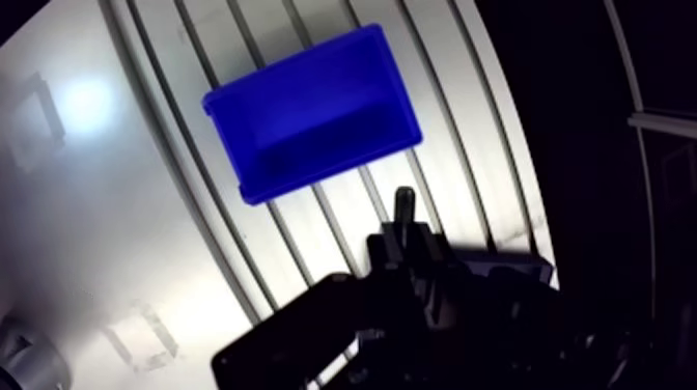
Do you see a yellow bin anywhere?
No

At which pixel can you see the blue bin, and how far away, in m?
x=310, y=108, 0.376 meters

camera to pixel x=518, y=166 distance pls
0.394 meters

